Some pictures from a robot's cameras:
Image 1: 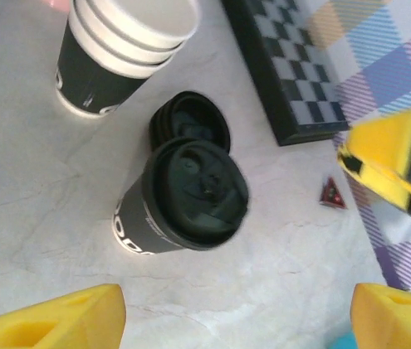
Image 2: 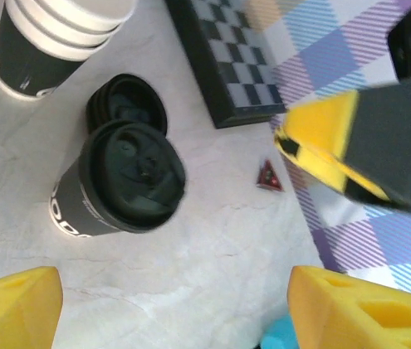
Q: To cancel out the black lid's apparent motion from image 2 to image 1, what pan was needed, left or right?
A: right
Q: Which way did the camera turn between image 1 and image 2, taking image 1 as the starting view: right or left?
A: right
